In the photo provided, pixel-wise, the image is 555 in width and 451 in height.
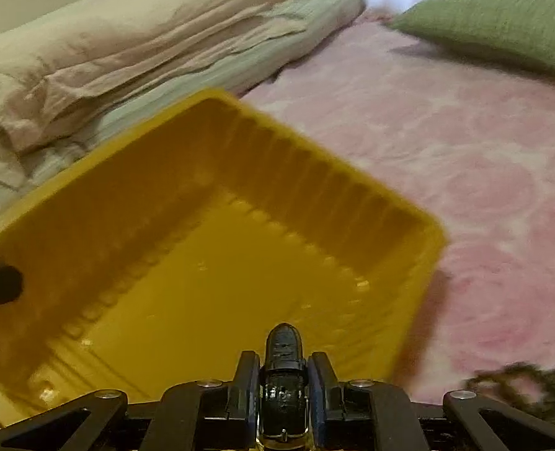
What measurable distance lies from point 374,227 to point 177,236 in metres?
0.143

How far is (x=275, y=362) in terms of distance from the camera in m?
0.118

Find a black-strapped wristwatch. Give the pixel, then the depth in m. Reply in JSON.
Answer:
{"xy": [284, 394], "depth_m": 0.106}

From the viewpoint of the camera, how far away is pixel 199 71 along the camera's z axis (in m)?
0.739

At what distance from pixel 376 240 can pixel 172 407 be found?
0.266 metres

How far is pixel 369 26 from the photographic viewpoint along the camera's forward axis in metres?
1.184

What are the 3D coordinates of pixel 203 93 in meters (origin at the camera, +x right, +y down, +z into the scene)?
(-0.056, -0.100, 0.341)

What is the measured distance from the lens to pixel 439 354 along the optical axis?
0.271 m

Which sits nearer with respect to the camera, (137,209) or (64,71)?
(137,209)

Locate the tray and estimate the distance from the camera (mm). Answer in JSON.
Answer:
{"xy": [222, 245], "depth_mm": 341}

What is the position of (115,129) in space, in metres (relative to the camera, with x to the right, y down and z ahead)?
(-0.216, -0.130, 0.585)

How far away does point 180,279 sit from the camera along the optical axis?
12.34 inches

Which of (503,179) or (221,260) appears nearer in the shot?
(221,260)

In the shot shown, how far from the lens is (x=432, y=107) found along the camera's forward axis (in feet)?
2.074

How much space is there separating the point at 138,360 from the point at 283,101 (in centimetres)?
57.5

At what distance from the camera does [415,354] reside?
0.275 metres

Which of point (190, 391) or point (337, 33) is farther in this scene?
point (337, 33)

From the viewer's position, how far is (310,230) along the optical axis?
351 millimetres

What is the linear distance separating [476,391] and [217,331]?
0.545ft
